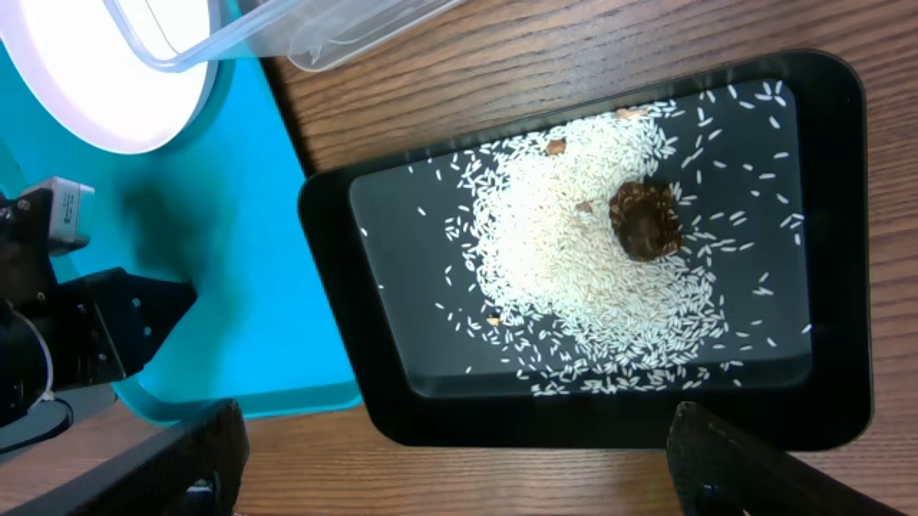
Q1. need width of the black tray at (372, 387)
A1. 19.4 cm

